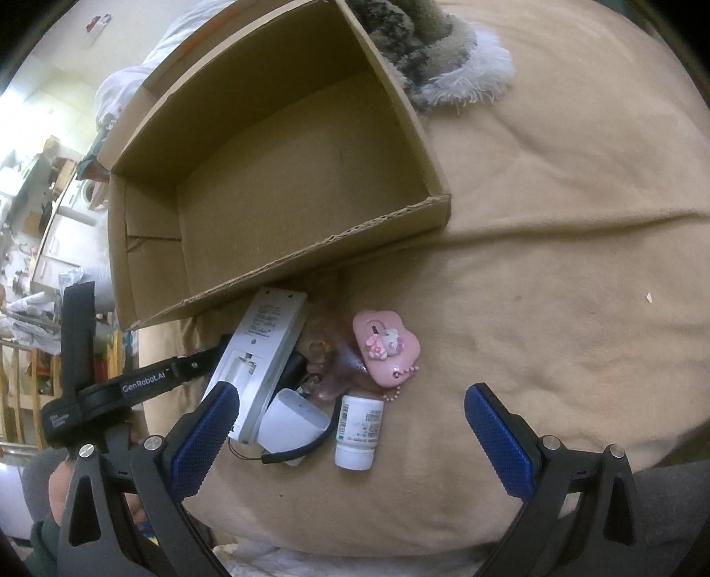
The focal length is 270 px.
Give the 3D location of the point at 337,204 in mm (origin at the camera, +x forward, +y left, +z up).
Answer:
(212, 14, 85)

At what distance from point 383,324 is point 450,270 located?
0.058 m

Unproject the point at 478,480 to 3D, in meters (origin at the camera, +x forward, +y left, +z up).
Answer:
(0.135, -0.079, -0.109)

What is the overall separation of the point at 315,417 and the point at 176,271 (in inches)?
9.14

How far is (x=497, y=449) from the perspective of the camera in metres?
0.073

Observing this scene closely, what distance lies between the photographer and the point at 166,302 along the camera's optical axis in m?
0.247

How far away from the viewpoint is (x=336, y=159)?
208 mm

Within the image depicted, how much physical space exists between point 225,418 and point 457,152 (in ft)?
0.778

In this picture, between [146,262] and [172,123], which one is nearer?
[172,123]

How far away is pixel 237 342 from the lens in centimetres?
19.4

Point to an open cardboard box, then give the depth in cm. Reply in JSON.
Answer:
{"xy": [284, 169], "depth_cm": 22.5}

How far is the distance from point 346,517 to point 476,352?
154 mm

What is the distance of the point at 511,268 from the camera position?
0.156 meters

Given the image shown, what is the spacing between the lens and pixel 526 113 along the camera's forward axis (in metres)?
0.161

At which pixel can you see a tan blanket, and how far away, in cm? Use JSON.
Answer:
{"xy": [554, 222], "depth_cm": 14.4}

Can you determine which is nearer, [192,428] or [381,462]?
[192,428]

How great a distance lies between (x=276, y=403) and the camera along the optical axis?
0.569ft

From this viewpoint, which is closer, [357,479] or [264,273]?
[264,273]

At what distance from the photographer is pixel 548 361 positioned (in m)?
0.134
